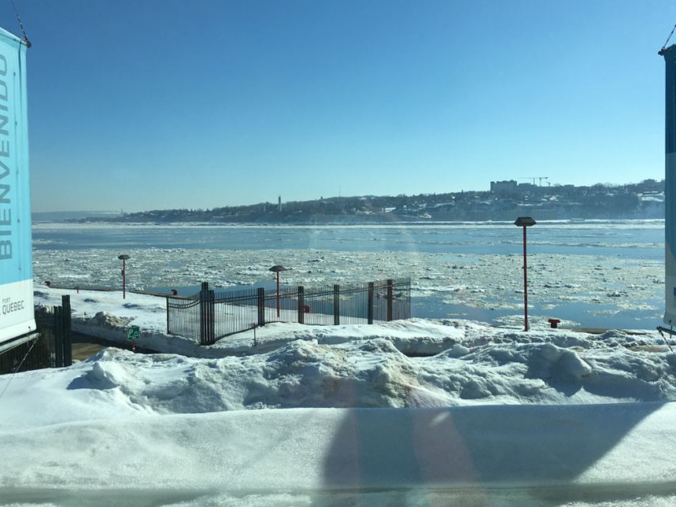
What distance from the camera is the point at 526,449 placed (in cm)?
366

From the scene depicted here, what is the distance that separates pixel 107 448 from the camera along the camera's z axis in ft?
12.1

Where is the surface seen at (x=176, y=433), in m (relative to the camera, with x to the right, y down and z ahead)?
(-1.22, 1.36, 3.88)

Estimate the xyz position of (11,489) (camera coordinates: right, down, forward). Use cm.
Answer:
(-208, 151, 330)

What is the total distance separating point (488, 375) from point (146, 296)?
1857 centimetres

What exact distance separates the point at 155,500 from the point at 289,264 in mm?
36884

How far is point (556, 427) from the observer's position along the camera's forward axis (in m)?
3.88

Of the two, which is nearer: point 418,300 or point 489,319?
point 489,319

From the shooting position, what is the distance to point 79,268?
40.7 metres

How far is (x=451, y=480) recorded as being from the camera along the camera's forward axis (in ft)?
11.1

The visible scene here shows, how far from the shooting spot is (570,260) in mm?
39860

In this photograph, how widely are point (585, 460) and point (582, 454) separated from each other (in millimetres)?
67

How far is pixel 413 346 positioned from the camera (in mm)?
11873

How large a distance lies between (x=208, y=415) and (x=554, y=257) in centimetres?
4329

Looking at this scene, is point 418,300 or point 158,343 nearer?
point 158,343

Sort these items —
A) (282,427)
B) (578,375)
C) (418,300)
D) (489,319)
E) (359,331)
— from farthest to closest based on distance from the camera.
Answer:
1. (418,300)
2. (489,319)
3. (359,331)
4. (578,375)
5. (282,427)

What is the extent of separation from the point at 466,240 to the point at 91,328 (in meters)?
59.7

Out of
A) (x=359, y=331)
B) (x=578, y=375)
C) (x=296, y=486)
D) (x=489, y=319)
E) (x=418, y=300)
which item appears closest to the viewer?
(x=296, y=486)

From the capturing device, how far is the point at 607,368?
678cm

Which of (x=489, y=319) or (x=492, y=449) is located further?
(x=489, y=319)

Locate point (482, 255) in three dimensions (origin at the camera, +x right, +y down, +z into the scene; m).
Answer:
(13.14, 0.18, 45.96)

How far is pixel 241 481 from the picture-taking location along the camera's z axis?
132 inches

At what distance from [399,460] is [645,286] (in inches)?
1068
